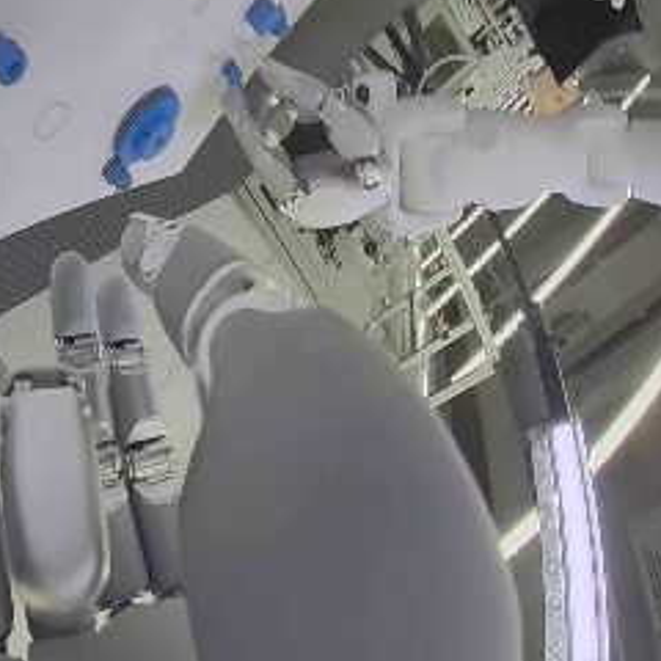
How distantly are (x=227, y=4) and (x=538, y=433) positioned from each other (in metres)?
0.743

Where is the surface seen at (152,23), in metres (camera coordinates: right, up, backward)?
(-0.095, 0.152, -0.179)

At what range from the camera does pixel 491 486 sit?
2373 mm

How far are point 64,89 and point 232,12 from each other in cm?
13.5

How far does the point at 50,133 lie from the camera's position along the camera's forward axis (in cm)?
17.2

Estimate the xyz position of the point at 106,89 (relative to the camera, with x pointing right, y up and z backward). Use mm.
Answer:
(-133, 129, -190)

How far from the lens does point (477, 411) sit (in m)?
2.772

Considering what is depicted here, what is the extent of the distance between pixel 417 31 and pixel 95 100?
0.728 m

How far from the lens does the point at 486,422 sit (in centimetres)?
268.5

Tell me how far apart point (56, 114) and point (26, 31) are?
0.066 metres

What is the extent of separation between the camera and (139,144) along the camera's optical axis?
0.249 meters

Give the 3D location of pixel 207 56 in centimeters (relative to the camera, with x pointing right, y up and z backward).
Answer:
(-8.7, 17.9, -26.0)

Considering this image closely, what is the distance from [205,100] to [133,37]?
157 millimetres

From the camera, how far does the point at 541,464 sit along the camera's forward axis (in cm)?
65.2

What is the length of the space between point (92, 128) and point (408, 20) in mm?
719

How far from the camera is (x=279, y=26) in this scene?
0.275m

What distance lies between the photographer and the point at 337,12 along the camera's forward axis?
1.325 feet

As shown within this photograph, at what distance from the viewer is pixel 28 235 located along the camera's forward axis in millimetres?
230
